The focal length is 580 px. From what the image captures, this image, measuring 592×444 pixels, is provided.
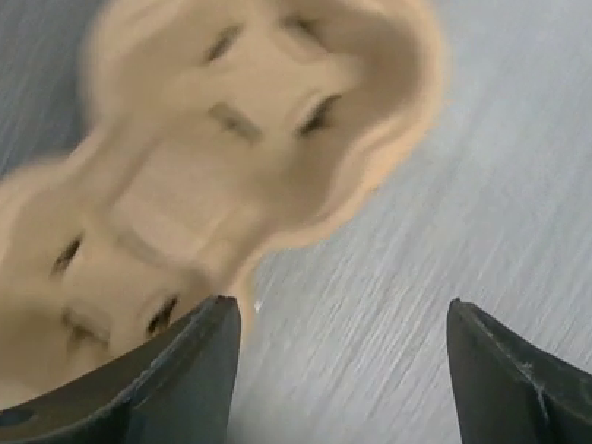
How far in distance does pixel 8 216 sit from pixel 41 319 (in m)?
0.050

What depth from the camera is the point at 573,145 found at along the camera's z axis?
0.273m

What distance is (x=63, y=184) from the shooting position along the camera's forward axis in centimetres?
20.3

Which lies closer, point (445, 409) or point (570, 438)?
point (570, 438)

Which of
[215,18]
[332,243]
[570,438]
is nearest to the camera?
[570,438]

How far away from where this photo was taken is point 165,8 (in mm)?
192

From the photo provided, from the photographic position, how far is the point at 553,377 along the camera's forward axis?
3.46 inches

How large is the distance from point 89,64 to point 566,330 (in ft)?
0.860

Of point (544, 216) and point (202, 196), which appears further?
point (544, 216)

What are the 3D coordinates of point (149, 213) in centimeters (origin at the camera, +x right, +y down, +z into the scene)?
(-5.1, -0.3, 20.7)

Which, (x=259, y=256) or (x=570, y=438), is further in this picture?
(x=259, y=256)

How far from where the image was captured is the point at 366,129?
0.202m

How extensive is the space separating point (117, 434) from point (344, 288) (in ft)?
0.715

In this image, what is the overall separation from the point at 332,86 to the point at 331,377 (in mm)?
151

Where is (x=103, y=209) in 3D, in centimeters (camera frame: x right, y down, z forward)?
(-6.7, -0.4, 21.0)

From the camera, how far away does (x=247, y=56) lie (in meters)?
0.230

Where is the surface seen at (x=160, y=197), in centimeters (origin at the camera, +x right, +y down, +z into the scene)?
(-4.7, -0.8, 20.6)

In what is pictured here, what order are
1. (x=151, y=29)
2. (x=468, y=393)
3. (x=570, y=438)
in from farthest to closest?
(x=151, y=29)
(x=468, y=393)
(x=570, y=438)

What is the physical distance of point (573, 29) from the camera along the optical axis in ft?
0.853

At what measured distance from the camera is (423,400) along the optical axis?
0.304 meters

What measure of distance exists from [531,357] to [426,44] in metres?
0.125

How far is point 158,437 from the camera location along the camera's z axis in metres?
0.088

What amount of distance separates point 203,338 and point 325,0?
0.129 meters
